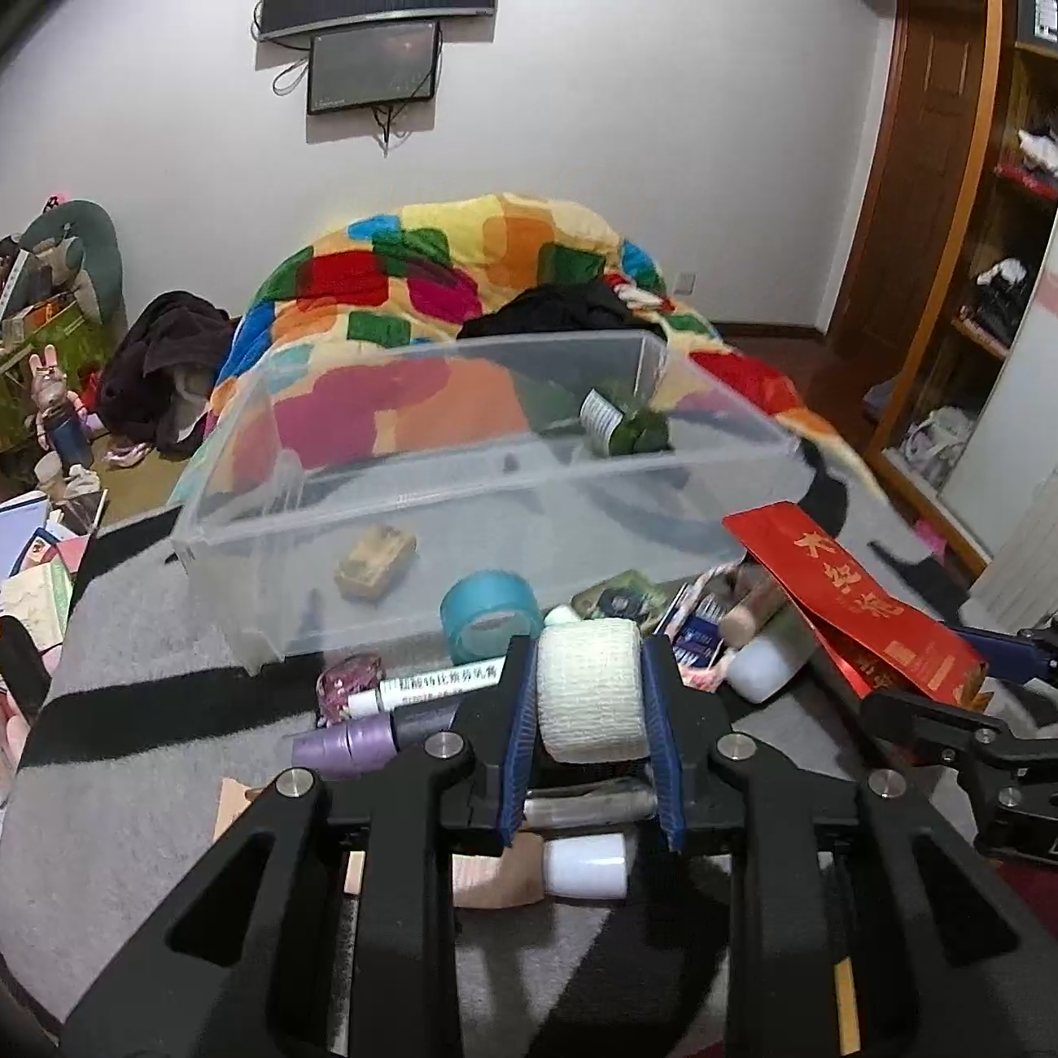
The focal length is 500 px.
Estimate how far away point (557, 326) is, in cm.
69.9
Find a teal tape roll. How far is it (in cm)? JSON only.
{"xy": [489, 611], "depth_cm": 17.6}
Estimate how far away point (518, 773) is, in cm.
7.6
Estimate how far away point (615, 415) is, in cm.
29.7
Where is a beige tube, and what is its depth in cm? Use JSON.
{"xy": [561, 867], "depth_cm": 11.6}
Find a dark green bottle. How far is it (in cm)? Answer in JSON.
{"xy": [622, 424], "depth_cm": 29.1}
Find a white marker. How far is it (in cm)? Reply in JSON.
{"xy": [430, 688], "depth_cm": 16.7}
